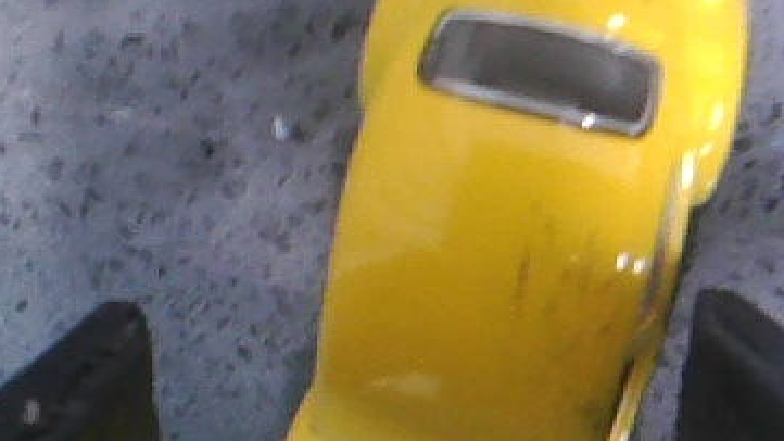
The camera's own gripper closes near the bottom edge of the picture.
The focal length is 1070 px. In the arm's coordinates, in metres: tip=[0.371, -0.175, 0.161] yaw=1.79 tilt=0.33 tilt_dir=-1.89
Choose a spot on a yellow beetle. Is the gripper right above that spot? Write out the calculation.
Yellow beetle: at (552, 77)
Going straight down, the gripper lands at: (403, 426)
Gap right in the picture ≈ 0.013 m
Gap up in the picture ≈ 0.039 m
Picture right, in the arm's axes = (cos(yaw), sin(yaw)) = (cos(1.79), sin(1.79)) = (-0.217, 0.976)
Picture up, in the arm's axes = (-sin(yaw), cos(yaw)) = (-0.976, -0.217)
Move = gap right × picture right + gap up × picture up = 0.013 × (-0.217, 0.976) + 0.039 × (-0.976, -0.217) = (-0.041, 0.004) m
Goal = tip + move = (0.371, -0.175) + (-0.041, 0.004) = (0.330, -0.171) m
Length of the move = √((-0.041)² + 0.004²) = 0.041 m
Lined up (within 0.02 m)? 0.041 ≥ 0.02, so no
